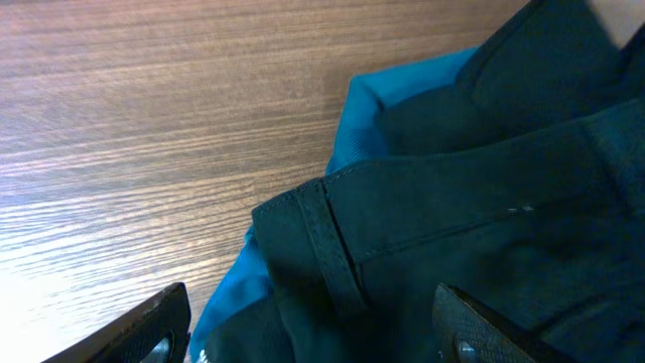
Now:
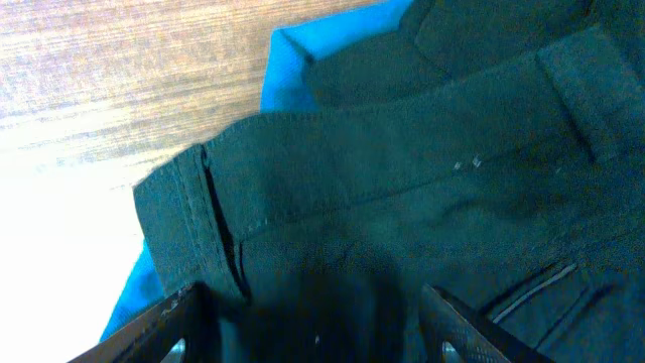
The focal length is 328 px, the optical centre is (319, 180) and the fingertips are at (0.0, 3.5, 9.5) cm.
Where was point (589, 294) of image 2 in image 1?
[621, 327]
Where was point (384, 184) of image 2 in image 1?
[458, 221]
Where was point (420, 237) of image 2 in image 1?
[486, 267]
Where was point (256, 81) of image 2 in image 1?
[329, 116]
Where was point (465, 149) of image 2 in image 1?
[519, 197]
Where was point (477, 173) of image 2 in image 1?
[528, 217]
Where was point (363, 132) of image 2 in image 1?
[440, 177]
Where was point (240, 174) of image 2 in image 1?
[357, 208]
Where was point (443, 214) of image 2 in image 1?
[503, 249]
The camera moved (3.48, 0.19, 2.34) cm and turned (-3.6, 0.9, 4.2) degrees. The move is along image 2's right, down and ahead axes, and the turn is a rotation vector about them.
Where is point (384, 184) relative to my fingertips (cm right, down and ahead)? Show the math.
In image 1: (458, 221)
Lens distortion: small
With the camera's turn undone = (458, 221) rotated by (3.6, -0.9, -4.2) degrees = (453, 190)
Parallax in x = 453 - 384 = 69 px
Pixels from centre = 453 - 319 = 134 px
Depth = (focal length × move right - pixels from centre × move ahead) / parallax = (328 × 3.48 - 134 × 2.34) / 69 = (1141.44 - 313.56) / 69 = 827.88 / 69 = 12.0 cm
Right of the camera = (x - centre x) × depth / focal length = (384 - 319) × 12.0 / 328 = 2.4 cm
Down from the camera = (y - centre y) × depth / focal length = (184 - 180) × 12.0 / 328 = 0.1 cm
Offset = (right, down, depth) - fingertips = (2.4, 0.1, 12.0) - (0.0, 3.5, 9.5) = (2.4, -3.4, 2.5) cm
Between the fingers? no
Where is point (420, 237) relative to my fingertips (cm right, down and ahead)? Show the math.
In image 1: (486, 267)
Lens distortion: small
With the camera's turn undone = (486, 267) rotated by (3.6, -0.9, -4.2) degrees = (482, 233)
Parallax in x = 482 - 420 = 62 px
Pixels from centre = 482 - 319 = 163 px
Depth = (focal length × move right - pixels from centre × move ahead) / parallax = (328 × 3.48 - 163 × 2.34) / 62 = (1141.44 - 381.42) / 62 = 760.02 / 62 = 12.3 cm
Right of the camera = (x - centre x) × depth / focal length = (420 - 319) × 12.3 / 328 = 3.8 cm
Down from the camera = (y - centre y) × depth / focal length = (237 - 180) × 12.3 / 328 = 2.1 cm
Offset = (right, down, depth) - fingertips = (3.8, 2.1, 12.3) - (0.0, 3.5, 9.5) = (3.8, -1.4, 2.8) cm
Between the fingers? no
